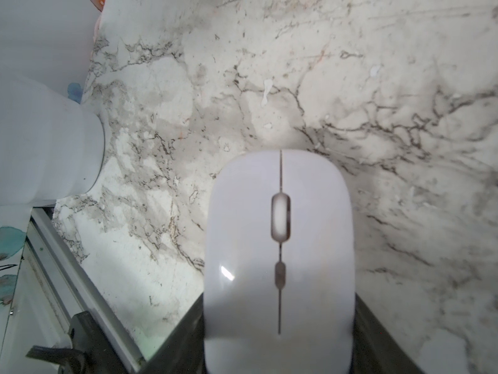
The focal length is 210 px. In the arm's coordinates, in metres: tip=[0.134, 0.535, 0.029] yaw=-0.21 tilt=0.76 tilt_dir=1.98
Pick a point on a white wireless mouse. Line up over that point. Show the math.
White wireless mouse: pixel (286, 338)
Where the gripper would land: (274, 305)
Offset right in the image ≈ 0.017 m
Offset up in the image ≈ 0.001 m
Image right, in the arm's axes = (cos(yaw), sin(yaw)) = (cos(-0.21), sin(-0.21)) = (0.978, -0.208)
Image up, in the arm's axes = (-sin(yaw), cos(yaw)) = (0.208, 0.978)
Move = offset right × image right + offset up × image up = 0.017 × (0.978, -0.208) + 0.001 × (0.208, 0.978) = (0.017, -0.003) m
New position = tip + move = (0.134, 0.535) + (0.017, -0.003) = (0.151, 0.532) m
Distance to move = √(0.017² + (-0.003)²) = 0.017 m
Lined up before moving (within 0.02 m)? 0.017 < 0.02, so yes
